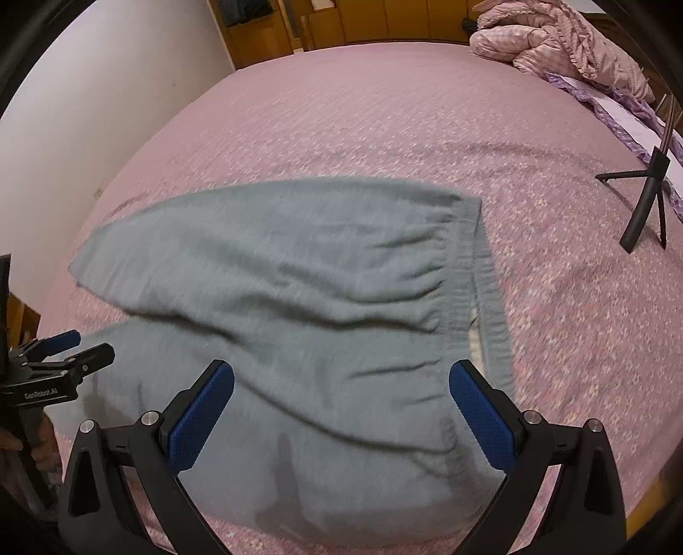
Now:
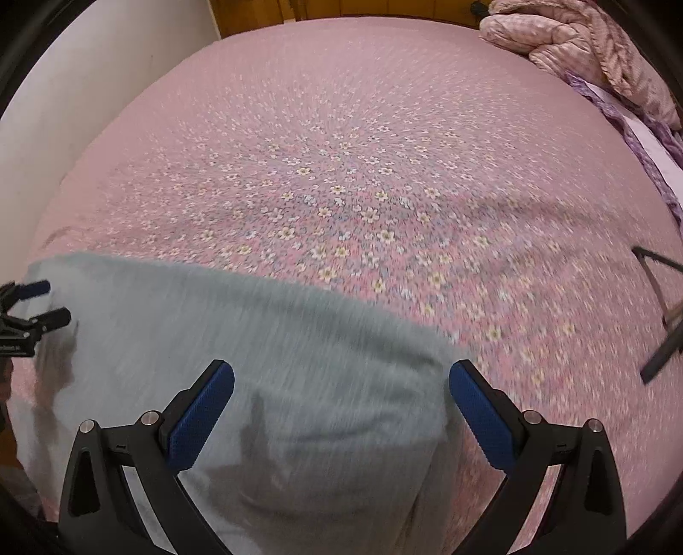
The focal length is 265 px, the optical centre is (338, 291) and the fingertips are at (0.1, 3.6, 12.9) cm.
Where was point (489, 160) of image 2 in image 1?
[475, 129]
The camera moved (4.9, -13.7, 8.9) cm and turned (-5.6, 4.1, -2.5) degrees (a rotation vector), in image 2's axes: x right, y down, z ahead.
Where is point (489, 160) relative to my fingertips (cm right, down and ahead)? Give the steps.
Same point in image 1: (475, 129)
Lens distortion: too large to triangulate
Estimated depth ≈ 19.7 cm
Right of the camera ≈ 14.2 cm
Down from the camera ≈ -12.3 cm
From the fingertips = (right, down, depth) - fingertips = (14.2, -12.3, 19.7) - (0.1, 3.6, 12.9) = (14.1, -15.9, 6.8) cm
If I closed now, would that point be between the fingertips? no
